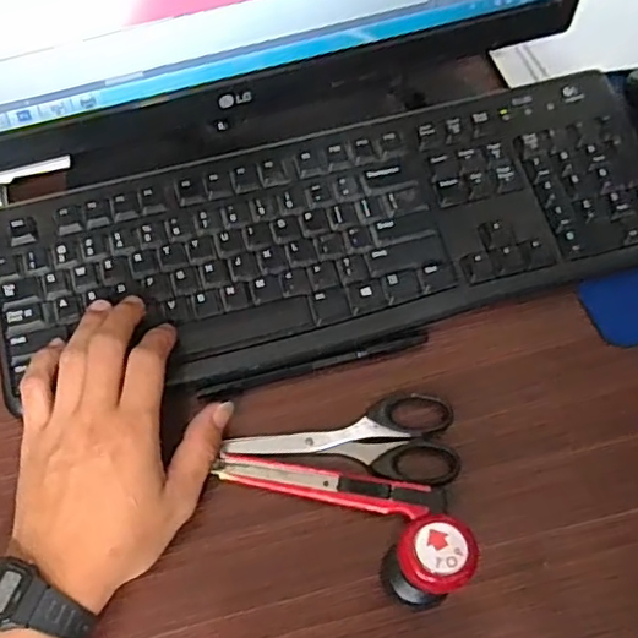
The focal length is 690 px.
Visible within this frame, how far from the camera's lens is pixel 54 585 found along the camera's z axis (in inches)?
12.53

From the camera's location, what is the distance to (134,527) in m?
0.34

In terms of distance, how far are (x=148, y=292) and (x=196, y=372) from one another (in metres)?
0.06

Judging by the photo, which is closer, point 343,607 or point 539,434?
point 343,607

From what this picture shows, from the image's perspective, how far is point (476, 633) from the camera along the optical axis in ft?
1.19

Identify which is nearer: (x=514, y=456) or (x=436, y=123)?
(x=514, y=456)

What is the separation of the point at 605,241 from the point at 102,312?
1.043ft

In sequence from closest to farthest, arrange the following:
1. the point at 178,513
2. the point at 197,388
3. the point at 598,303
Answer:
the point at 178,513
the point at 197,388
the point at 598,303

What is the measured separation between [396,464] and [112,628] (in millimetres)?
184

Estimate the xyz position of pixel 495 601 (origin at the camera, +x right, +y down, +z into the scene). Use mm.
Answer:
(95, 154, 370)

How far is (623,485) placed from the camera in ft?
1.43

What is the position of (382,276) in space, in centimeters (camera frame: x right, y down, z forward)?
(3.9, -2.6, 44.5)

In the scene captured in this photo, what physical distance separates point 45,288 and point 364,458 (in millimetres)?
226

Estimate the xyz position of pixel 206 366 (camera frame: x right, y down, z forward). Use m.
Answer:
(-0.070, 0.030, 0.419)

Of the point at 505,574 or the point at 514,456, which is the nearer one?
the point at 505,574

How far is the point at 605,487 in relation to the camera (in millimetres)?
437

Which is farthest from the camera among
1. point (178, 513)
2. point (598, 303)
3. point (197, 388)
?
point (598, 303)

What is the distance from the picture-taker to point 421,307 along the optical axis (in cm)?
44.4

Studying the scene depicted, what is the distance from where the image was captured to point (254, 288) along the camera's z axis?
43.7cm

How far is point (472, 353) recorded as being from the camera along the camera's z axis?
44.8cm

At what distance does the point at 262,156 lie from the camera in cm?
47.9

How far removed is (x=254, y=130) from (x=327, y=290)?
0.510ft

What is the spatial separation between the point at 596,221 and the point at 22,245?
0.37 m
